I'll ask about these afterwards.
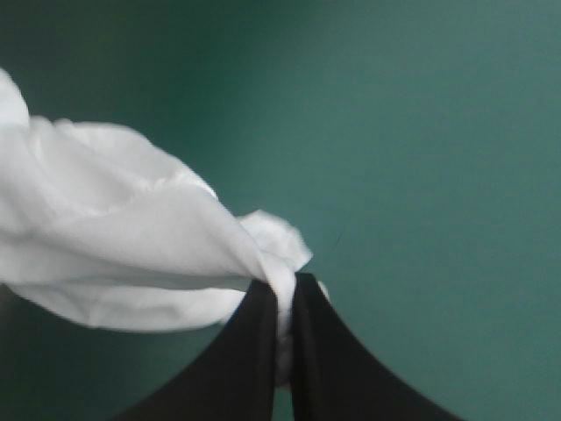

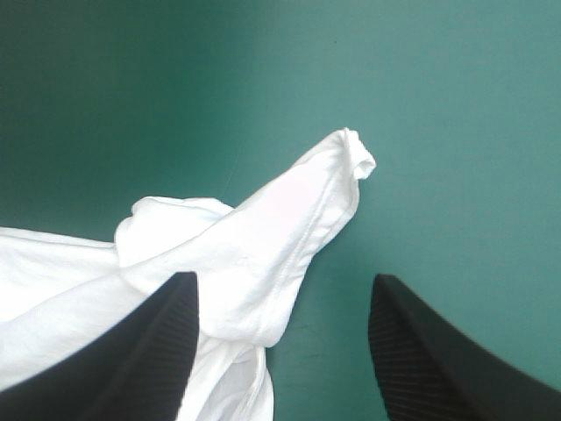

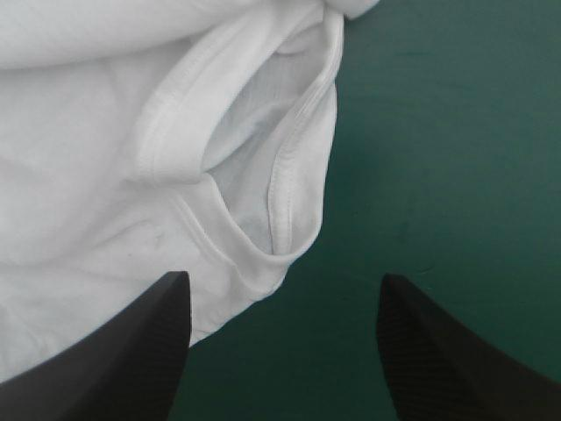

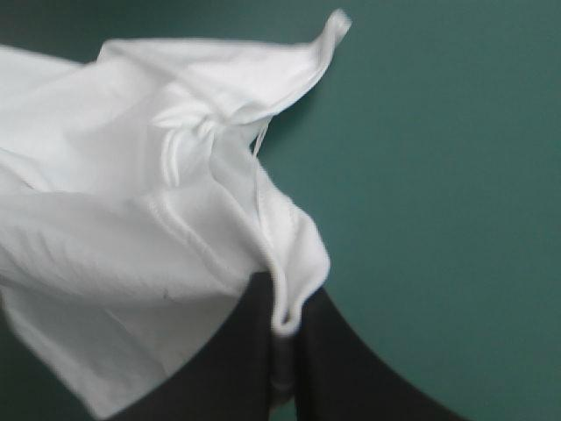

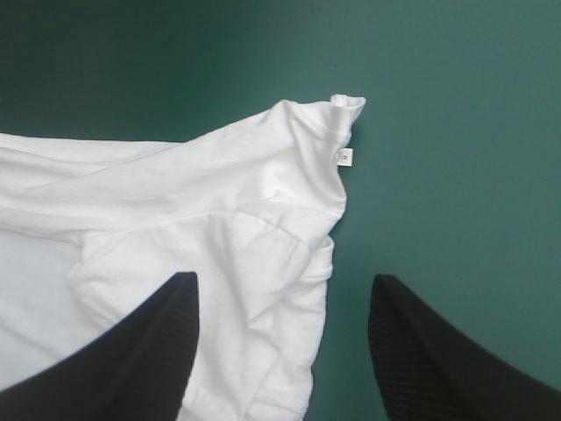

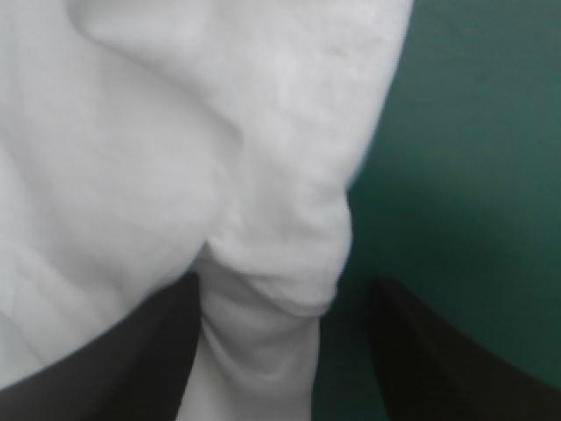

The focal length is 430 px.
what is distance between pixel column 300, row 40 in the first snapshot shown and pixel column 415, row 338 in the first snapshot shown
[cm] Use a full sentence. Pixel column 415, row 338 in the first snapshot shown lies at a distance from pixel column 300, row 40 in the first snapshot shown of about 28.9cm.
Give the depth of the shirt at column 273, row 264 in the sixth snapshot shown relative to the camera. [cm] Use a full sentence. The estimated depth of the shirt at column 273, row 264 in the sixth snapshot shown from the camera is 11.3cm.
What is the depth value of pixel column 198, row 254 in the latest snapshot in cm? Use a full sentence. The camera depth at pixel column 198, row 254 in the latest snapshot is 11.7cm.
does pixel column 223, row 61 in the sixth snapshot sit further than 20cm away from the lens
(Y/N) N
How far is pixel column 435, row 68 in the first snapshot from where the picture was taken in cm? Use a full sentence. Relative to the camera, pixel column 435, row 68 in the first snapshot sits at a depth of 41.6cm.
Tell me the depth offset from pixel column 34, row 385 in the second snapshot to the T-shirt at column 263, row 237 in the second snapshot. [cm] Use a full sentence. How much farther the T-shirt at column 263, row 237 in the second snapshot is than pixel column 34, row 385 in the second snapshot from the camera: 23.9cm.
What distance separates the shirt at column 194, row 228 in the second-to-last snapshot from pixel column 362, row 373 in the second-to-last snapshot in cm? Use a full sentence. The shirt at column 194, row 228 in the second-to-last snapshot and pixel column 362, row 373 in the second-to-last snapshot are 17.8cm apart.
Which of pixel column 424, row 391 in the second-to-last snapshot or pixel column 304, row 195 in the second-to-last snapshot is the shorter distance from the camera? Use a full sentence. Of pixel column 424, row 391 in the second-to-last snapshot and pixel column 304, row 195 in the second-to-last snapshot, nearest the camera position is pixel column 424, row 391 in the second-to-last snapshot.
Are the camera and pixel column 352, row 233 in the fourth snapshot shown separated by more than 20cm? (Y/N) Y
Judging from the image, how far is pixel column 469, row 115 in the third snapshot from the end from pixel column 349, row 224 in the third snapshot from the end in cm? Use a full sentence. The segment joining pixel column 469, row 115 in the third snapshot from the end and pixel column 349, row 224 in the third snapshot from the end has a length of 14.2cm.
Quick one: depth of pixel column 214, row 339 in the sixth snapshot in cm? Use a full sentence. The distance from the camera to pixel column 214, row 339 in the sixth snapshot is 12.5cm.
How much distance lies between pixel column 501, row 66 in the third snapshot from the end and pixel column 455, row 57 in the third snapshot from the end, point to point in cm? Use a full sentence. The 3D distance between pixel column 501, row 66 in the third snapshot from the end and pixel column 455, row 57 in the third snapshot from the end comes to 4.2cm.
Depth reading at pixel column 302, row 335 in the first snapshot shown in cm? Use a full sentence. The camera depth at pixel column 302, row 335 in the first snapshot shown is 8.7cm.
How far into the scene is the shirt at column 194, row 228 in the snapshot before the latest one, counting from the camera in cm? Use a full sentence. The shirt at column 194, row 228 in the snapshot before the latest one lies at roughly 37.1cm from the camera.
